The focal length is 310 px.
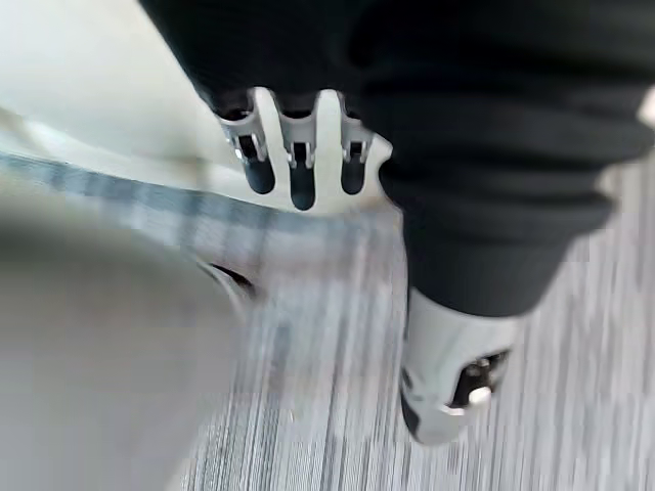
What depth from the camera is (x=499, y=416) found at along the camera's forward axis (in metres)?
0.755

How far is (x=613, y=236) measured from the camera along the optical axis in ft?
3.097

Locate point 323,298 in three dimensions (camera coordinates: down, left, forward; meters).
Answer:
(0.085, 0.026, 0.611)

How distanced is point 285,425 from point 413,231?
1.986 ft

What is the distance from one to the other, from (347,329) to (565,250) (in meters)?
0.563

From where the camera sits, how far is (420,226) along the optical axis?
74 mm

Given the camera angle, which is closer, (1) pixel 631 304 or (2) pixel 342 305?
(2) pixel 342 305

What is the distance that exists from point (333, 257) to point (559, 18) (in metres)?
0.570

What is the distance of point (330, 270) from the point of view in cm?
61.8

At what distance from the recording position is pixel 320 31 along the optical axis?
48mm

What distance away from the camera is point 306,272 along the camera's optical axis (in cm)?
60.0

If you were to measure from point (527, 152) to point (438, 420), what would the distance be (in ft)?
0.377

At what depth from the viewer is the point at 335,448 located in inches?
24.04

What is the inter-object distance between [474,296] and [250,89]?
8.4cm

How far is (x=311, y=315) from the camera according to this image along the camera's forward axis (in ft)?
1.969

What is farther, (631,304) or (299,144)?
(631,304)

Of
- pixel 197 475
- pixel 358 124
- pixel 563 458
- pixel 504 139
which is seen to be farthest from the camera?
pixel 563 458

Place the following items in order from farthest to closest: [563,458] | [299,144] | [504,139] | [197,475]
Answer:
[563,458] → [197,475] → [299,144] → [504,139]

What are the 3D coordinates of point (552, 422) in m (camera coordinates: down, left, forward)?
(0.442, -0.566, 0.816)

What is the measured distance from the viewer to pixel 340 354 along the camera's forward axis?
0.618 meters

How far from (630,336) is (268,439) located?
1.110m

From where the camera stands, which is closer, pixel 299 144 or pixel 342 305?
pixel 299 144

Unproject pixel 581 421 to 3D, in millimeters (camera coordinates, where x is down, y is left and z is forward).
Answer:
(463, -679, 857)
